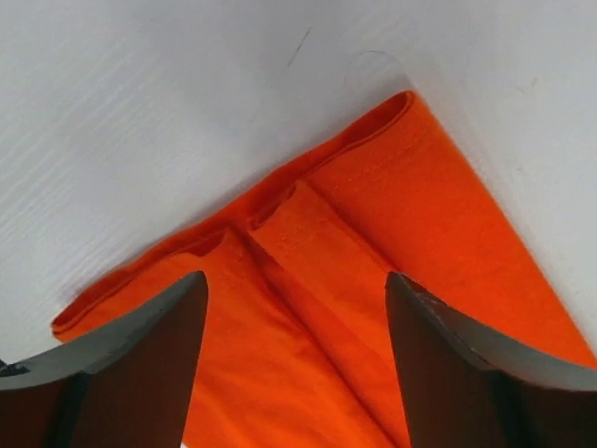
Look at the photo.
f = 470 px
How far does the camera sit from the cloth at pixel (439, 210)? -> The range from the camera to the cloth at pixel (439, 210) is 19.8 cm.
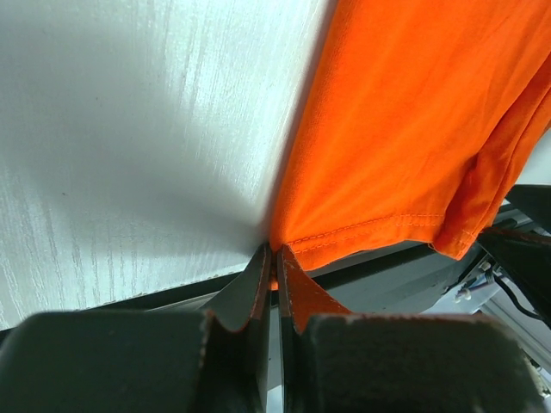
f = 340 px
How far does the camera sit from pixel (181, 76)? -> The range from the camera to pixel (181, 76) is 8.1 cm.
